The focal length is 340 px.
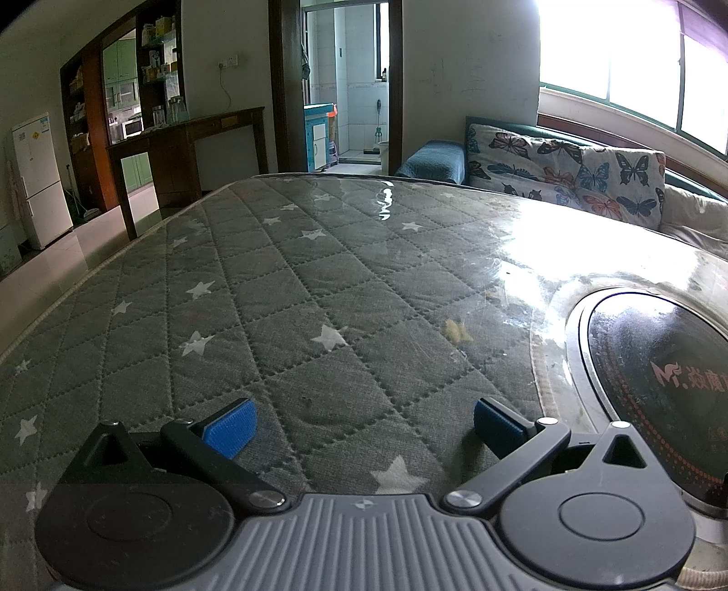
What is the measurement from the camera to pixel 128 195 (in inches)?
119.40

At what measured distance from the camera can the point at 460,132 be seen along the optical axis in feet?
5.487

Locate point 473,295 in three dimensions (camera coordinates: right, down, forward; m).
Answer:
(0.077, -0.014, 0.237)

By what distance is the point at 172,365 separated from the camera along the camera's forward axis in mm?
176

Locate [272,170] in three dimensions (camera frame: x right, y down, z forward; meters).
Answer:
(-0.664, -1.023, 2.175)

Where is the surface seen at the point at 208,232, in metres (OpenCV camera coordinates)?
(-0.175, -0.091, 0.337)

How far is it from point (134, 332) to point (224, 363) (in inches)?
3.49

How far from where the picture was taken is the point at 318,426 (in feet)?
0.487

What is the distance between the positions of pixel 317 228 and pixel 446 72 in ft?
5.967

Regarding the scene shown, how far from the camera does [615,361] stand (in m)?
0.182

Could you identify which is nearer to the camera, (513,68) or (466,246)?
(466,246)

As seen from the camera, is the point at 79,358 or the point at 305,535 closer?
the point at 305,535

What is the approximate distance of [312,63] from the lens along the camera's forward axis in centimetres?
327.5

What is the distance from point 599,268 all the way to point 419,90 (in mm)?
1829

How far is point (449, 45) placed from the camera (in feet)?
4.638

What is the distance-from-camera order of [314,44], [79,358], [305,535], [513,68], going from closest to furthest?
[305,535], [79,358], [513,68], [314,44]

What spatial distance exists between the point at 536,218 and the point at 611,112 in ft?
8.175

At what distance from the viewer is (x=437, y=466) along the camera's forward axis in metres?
0.132

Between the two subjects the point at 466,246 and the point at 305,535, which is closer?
the point at 305,535

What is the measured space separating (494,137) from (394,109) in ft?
2.077

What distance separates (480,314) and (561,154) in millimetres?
1662

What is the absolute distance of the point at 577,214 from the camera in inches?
16.21

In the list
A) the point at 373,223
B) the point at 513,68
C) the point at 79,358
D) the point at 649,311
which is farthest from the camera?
the point at 513,68
